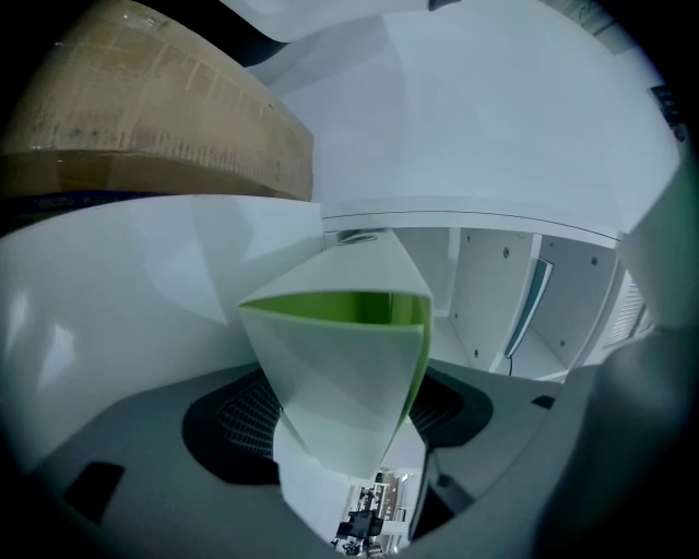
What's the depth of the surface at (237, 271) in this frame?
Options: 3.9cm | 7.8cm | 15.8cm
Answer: 7.8cm
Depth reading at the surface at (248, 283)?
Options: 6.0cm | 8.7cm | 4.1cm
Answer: 8.7cm
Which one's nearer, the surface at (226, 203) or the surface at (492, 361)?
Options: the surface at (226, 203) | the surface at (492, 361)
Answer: the surface at (226, 203)
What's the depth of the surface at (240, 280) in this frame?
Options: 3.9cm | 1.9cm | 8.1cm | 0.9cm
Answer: 8.1cm
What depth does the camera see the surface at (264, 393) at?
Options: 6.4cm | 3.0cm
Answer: 6.4cm
